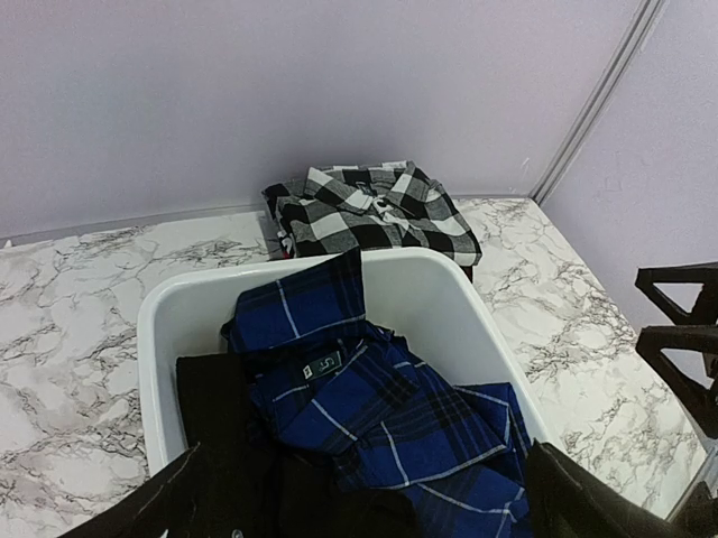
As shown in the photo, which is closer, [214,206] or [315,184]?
[315,184]

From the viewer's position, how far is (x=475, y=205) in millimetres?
743

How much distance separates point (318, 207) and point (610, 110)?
2.226 ft

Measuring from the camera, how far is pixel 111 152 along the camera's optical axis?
1.374 feet

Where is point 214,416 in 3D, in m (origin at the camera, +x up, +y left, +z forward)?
(-0.101, 0.109, 0.246)

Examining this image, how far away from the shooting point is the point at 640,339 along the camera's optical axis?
0.567ft

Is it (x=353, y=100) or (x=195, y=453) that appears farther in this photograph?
(x=353, y=100)

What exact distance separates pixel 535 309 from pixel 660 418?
32.1 centimetres

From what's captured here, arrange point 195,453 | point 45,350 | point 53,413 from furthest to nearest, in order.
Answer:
point 45,350 → point 53,413 → point 195,453

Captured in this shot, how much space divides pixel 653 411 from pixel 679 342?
524 mm

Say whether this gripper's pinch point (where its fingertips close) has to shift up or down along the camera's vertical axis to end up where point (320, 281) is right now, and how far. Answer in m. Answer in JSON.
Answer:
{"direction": "up", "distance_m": 0.049}

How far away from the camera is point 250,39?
0.39 meters

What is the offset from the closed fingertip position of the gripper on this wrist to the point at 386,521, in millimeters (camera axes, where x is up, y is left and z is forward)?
(-117, -13, 131)

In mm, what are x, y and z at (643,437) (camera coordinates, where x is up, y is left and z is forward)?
(-262, -451, 463)

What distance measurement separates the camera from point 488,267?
24.60 inches

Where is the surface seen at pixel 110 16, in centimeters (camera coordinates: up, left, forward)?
(29.2, 28.7, 28.8)

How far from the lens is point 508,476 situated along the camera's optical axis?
0.843 feet

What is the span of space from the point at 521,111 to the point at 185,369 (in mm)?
694

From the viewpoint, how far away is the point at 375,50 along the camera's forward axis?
459 millimetres

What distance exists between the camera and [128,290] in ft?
1.39

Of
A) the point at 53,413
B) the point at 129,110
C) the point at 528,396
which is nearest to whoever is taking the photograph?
the point at 528,396

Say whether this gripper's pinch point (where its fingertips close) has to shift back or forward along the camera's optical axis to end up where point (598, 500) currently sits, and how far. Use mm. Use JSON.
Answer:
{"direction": "back", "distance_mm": 35}

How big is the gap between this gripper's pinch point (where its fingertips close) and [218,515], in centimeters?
17.9

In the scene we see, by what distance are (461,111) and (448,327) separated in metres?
0.42

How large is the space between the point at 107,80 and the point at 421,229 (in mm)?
443

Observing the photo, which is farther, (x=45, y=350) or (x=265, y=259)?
(x=265, y=259)

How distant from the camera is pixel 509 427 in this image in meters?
0.27
